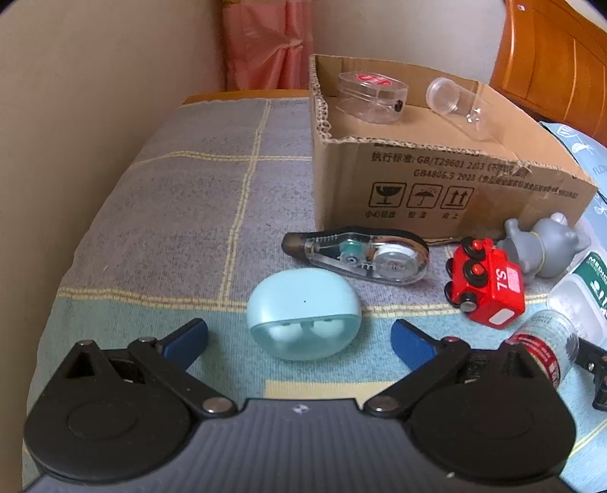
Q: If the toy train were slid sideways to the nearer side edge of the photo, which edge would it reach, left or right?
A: right
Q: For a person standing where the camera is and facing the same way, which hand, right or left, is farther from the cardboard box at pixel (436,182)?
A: left
